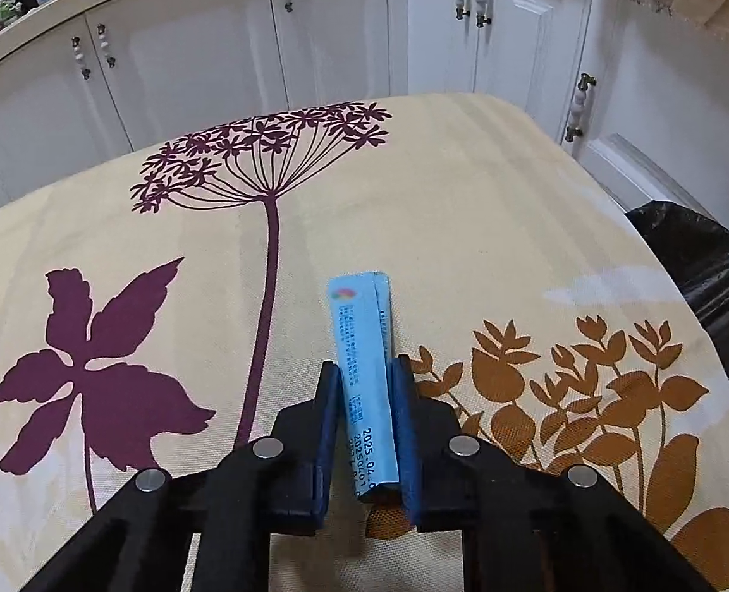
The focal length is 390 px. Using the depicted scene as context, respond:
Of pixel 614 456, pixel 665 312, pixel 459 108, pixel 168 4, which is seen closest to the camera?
pixel 614 456

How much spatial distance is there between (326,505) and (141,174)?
235 mm

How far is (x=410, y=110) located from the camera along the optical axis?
23.7 cm

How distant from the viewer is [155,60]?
0.69 metres

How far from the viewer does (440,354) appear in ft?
0.44

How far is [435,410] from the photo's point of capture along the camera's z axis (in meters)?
0.10

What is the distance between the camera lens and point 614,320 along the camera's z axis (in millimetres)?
133

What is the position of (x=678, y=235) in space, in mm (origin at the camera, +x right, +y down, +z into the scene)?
(308, -55, 285)

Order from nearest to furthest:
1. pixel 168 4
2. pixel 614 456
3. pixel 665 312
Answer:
pixel 614 456 → pixel 665 312 → pixel 168 4

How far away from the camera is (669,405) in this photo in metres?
0.11

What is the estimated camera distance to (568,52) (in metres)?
0.45

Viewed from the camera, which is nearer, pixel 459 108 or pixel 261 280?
pixel 261 280

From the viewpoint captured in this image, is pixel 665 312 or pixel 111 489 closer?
pixel 111 489

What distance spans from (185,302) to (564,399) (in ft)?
0.50

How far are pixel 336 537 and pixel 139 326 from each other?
11.5 cm

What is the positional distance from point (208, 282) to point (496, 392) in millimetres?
123

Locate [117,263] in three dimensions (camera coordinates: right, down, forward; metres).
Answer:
(-0.127, -0.015, 0.170)

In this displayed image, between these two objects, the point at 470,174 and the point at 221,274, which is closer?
the point at 221,274

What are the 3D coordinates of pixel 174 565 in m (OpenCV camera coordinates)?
(-0.036, 0.053, 0.055)

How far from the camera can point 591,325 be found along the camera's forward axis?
0.13 metres

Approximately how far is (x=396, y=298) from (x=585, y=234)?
98mm

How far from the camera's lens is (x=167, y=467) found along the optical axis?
11.1 centimetres

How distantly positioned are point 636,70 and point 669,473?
1.662 feet
